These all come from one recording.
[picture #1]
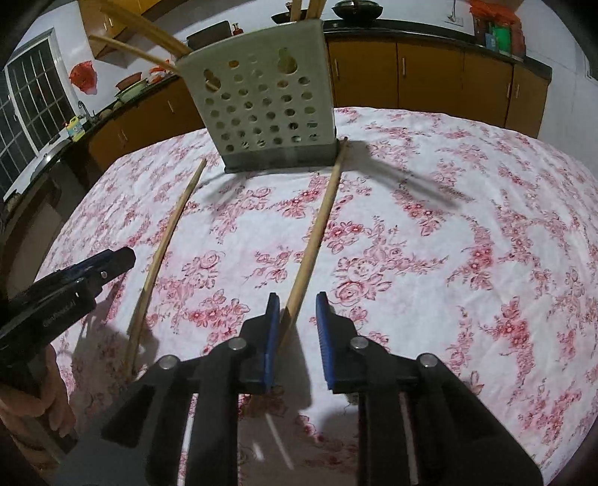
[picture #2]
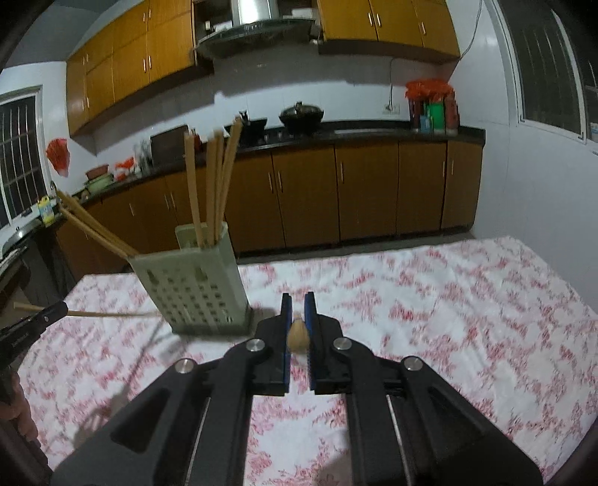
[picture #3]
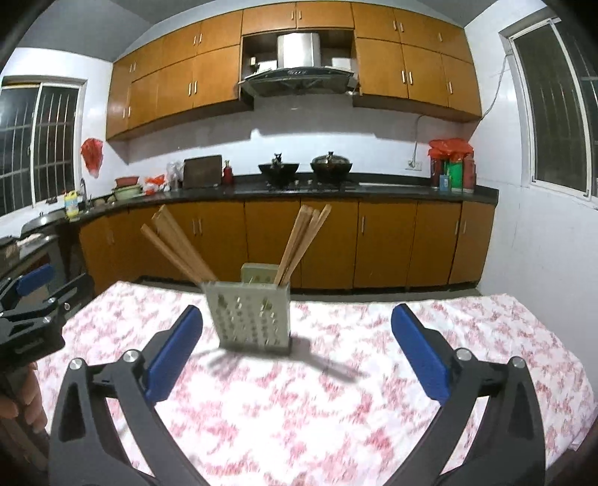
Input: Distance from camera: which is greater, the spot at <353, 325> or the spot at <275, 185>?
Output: The spot at <275, 185>
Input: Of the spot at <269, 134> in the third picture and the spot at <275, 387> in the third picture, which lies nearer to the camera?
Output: The spot at <275, 387> in the third picture
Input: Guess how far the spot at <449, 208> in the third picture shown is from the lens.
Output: 1.351 m
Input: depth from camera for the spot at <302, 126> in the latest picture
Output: 1.805 m
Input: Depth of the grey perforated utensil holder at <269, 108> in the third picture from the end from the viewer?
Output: 0.178 m
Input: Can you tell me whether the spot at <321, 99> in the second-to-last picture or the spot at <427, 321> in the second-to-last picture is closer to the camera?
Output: The spot at <427, 321> in the second-to-last picture
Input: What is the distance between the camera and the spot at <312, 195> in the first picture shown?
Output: 0.193 m
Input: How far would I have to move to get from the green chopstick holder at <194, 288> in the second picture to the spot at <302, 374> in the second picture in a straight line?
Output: 0.159 m
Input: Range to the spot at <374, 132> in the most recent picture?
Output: 1.755 m
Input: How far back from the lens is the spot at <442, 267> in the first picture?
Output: 0.130 m
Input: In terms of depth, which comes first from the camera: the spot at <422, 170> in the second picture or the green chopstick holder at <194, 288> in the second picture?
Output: The green chopstick holder at <194, 288> in the second picture
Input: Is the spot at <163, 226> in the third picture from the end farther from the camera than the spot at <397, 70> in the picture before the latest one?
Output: No
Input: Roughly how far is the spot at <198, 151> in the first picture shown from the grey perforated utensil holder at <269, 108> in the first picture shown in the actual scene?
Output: 0.180 m
